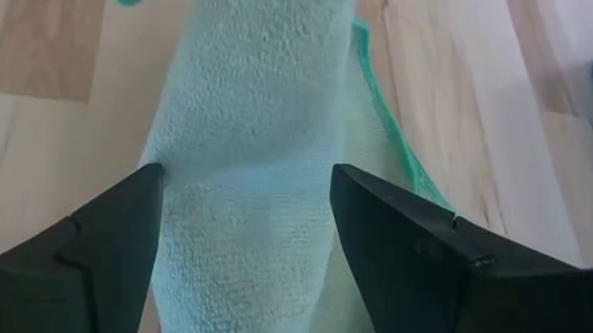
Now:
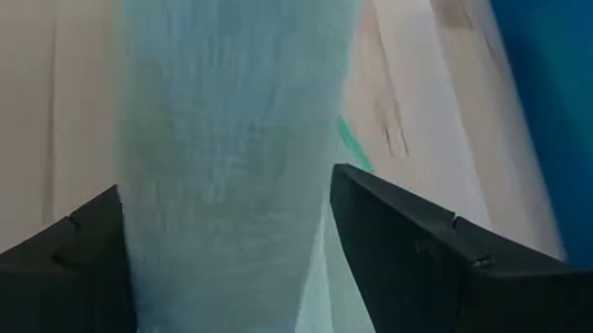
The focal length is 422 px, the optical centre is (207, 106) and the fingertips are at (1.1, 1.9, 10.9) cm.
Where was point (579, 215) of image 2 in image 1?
out of view
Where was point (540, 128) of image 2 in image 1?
out of view
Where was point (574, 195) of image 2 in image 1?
out of view
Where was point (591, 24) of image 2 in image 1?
out of view
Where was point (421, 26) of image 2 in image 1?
[520, 99]
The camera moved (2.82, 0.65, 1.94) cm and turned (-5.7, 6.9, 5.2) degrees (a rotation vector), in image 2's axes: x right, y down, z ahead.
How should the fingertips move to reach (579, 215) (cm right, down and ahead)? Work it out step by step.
Match in image 1: out of view, so can't triangulate
Depth by eye ≈ 22.2 cm
Right of the camera ≈ 19.8 cm
Down from the camera ≈ 5.8 cm
Offset = (right, down, depth) - fingertips = (19.8, 5.8, 22.2) - (1.1, 1.9, 10.9) = (18.7, 3.9, 11.3) cm
If I closed now, would that point be between the fingertips? no
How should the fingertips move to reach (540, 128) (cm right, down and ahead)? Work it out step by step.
Match in image 1: out of view, so can't triangulate
Depth by eye ≈ 24.3 cm
Right of the camera ≈ 19.4 cm
Down from the camera ≈ 1.2 cm
Offset = (right, down, depth) - fingertips = (19.4, 1.2, 24.3) - (1.1, 1.9, 10.9) = (18.3, -0.7, 13.4) cm
If I closed now, would that point be between the fingertips? no
